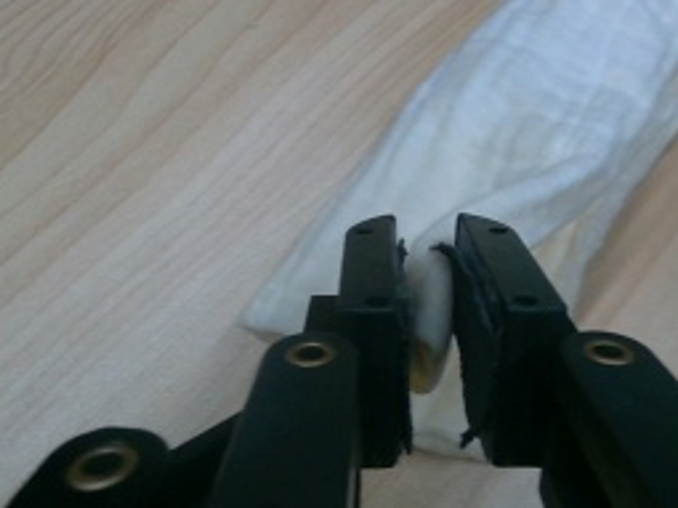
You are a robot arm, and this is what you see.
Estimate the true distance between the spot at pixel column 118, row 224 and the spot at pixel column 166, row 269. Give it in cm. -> About 2.0 cm
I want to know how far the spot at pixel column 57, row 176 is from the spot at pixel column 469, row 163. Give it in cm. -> About 11.8 cm
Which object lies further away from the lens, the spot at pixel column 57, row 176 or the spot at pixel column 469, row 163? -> The spot at pixel column 57, row 176
